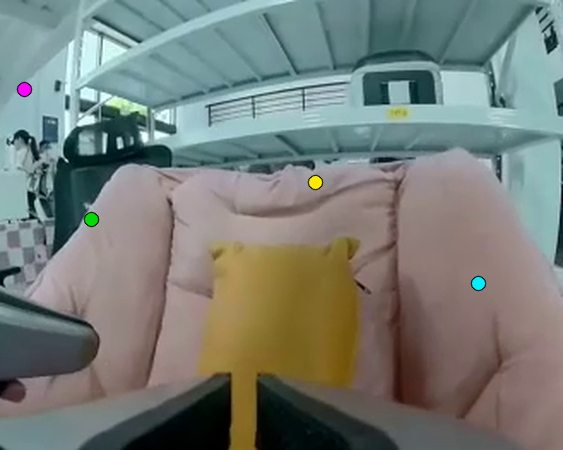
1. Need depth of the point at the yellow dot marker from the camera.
39.2 cm
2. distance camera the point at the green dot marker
33.4 cm
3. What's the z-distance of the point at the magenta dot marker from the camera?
254.6 cm
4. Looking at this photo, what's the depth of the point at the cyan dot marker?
24.6 cm
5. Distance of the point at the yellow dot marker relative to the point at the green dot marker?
35.0 cm
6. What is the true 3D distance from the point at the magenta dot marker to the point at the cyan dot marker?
506.1 cm
